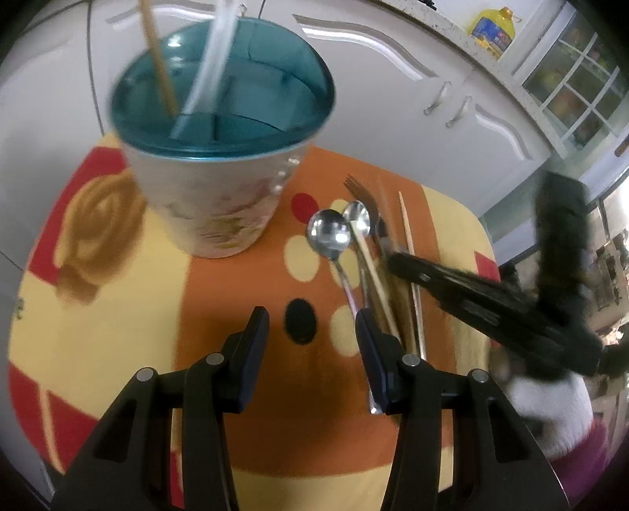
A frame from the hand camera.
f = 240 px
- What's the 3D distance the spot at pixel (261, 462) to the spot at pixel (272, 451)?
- 1.2 cm
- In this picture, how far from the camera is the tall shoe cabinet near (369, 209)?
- I can't answer that: there isn't a tall shoe cabinet in the photo.
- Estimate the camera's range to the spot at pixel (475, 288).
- 11.1 cm
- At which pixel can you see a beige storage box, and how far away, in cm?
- The camera can't see the beige storage box from here.
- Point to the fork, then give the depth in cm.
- (355, 188), 26.1 cm
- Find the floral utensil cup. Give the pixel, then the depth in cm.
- (214, 196), 9.9 cm
